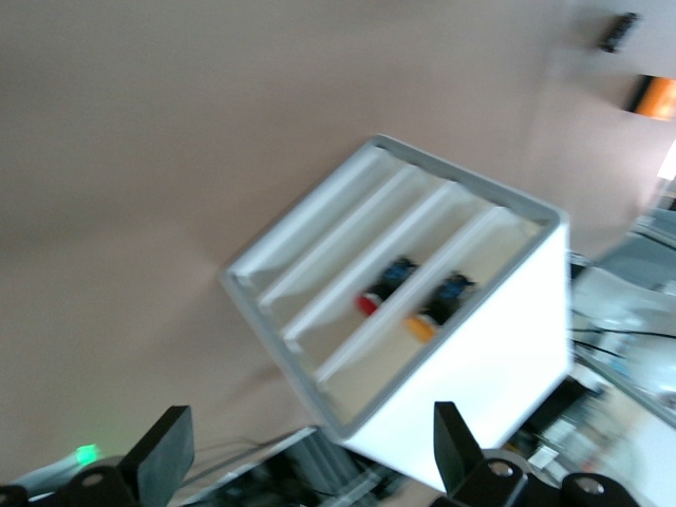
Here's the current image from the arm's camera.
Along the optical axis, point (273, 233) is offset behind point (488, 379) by 9 cm.
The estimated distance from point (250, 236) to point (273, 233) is 3 cm.
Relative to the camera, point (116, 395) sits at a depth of 54 cm.
